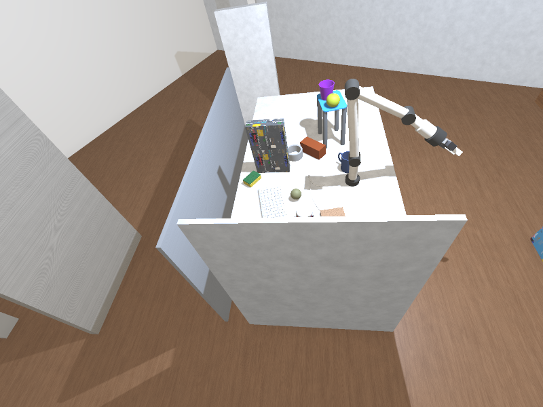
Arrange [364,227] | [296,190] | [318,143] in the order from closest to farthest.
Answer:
[364,227] < [296,190] < [318,143]

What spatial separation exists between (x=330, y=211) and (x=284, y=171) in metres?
0.39

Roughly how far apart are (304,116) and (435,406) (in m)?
1.78

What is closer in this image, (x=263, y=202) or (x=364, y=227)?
(x=364, y=227)

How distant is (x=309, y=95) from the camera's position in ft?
6.68

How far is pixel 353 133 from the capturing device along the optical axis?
119.7 centimetres

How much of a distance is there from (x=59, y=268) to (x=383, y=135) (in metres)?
2.05

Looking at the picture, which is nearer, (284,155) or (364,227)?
(364,227)

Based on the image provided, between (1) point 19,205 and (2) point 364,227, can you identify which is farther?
(1) point 19,205

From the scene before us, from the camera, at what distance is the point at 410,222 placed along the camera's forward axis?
2.605ft

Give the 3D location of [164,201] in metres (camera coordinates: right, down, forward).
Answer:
(-0.997, -0.016, 2.595)

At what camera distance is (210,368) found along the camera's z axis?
1655 millimetres

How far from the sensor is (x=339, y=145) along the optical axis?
1646 mm

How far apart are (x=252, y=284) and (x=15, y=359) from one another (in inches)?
73.88

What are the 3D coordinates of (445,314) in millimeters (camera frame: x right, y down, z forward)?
(1028, 655, 1643)

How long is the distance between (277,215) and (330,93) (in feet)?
2.32

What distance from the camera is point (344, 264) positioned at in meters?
1.03

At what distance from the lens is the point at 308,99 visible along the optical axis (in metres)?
2.00

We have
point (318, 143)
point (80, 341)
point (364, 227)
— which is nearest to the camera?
point (364, 227)

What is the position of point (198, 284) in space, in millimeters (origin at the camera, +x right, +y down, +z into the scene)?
(-366, 407, 1398)

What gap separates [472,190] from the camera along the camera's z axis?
2.15 metres

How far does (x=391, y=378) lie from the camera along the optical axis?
1491 mm

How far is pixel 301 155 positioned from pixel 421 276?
88.0 centimetres
